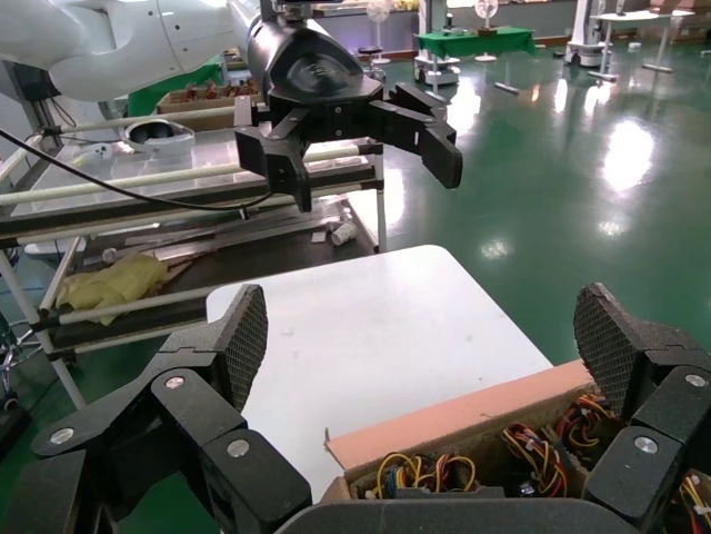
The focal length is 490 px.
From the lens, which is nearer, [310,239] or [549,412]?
[549,412]

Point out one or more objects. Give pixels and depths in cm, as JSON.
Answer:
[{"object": "white table", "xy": [380, 335], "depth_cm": 100.7}]

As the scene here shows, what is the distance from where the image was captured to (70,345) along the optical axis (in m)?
1.544

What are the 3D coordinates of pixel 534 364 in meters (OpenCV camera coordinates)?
(0.340, 0.184, 0.893)

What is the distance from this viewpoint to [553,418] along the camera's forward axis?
45.4 cm

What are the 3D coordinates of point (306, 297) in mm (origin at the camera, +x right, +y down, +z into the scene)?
(-112, 71, 1137)

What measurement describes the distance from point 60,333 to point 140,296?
255 mm

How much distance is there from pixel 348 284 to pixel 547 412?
0.752m

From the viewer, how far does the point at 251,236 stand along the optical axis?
2042 mm

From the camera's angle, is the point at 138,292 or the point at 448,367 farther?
the point at 138,292

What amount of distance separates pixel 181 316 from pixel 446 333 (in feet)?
3.205

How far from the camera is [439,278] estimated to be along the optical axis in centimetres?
115.4

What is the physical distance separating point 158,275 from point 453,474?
5.154 feet

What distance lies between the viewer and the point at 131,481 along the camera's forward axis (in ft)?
0.316

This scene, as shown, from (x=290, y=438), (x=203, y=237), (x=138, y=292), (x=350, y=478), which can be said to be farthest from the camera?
(x=203, y=237)

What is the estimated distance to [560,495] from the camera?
0.387 m

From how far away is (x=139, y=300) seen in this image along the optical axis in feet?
5.164

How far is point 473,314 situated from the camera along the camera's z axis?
1.032 meters
